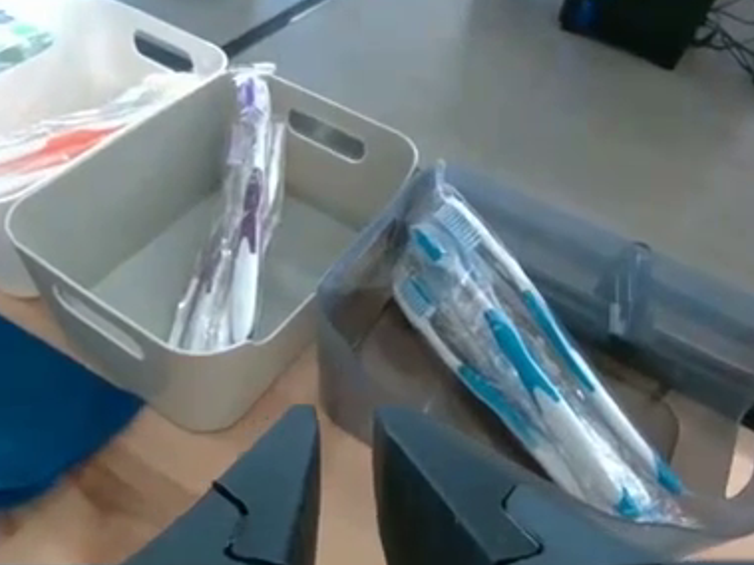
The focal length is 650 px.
Judging by the photo, are the gripper fingertips left of the white bin at column 108, row 229 or right of it? Answer in JSON.

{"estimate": "right"}

Is the toothbrush at column 456, row 219 at a distance of more than 140 mm from the gripper's fingertips, in a straight line? Answer in JSON.

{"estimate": true}

